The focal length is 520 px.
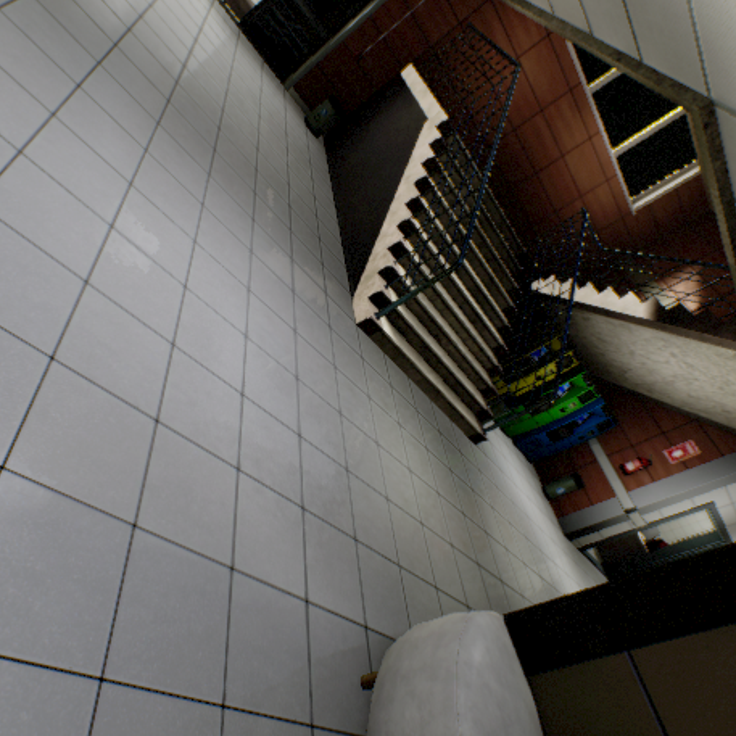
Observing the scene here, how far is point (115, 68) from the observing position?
3.46m

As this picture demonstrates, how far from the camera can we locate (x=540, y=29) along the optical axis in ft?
26.7

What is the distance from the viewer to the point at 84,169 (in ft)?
8.50

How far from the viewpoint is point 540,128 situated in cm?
922

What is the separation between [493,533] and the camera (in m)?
5.61

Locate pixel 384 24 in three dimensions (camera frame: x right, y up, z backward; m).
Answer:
(0.20, 5.13, -7.73)

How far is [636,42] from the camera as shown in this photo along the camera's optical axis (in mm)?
4738

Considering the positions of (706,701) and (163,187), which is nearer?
(706,701)

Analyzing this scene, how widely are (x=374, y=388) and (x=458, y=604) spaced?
73.2 inches

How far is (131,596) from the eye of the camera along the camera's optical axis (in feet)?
5.49

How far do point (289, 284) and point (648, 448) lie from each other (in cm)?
740

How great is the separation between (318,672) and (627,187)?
35.6ft

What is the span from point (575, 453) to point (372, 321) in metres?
6.11

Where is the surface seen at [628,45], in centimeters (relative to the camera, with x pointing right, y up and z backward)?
(231, 291, -489)

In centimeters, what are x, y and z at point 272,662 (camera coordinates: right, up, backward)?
(-40, -120, -208)

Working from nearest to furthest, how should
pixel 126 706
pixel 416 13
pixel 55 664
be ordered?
pixel 55 664
pixel 126 706
pixel 416 13

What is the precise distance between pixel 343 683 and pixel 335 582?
47cm

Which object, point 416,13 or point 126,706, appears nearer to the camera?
point 126,706

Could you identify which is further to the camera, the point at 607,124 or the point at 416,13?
the point at 607,124

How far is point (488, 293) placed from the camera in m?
7.35

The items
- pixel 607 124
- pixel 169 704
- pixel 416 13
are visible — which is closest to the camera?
pixel 169 704

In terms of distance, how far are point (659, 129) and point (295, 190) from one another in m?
7.56

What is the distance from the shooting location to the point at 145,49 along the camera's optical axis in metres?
4.09
